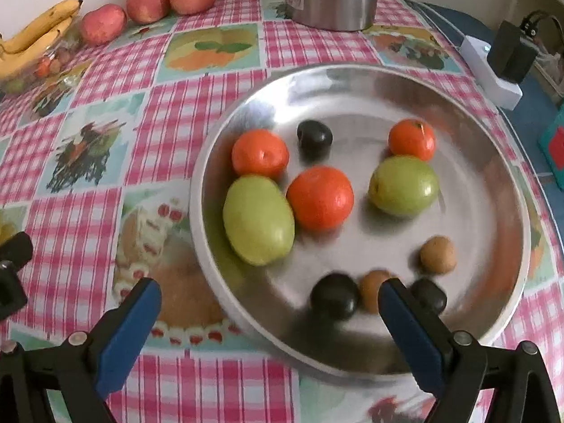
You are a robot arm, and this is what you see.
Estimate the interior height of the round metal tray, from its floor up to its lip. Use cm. 3.3
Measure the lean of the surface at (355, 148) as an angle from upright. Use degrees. 89
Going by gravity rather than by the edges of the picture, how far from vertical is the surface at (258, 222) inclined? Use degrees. 75
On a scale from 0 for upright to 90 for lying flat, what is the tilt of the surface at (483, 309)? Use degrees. 27
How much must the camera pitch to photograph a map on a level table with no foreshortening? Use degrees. 25
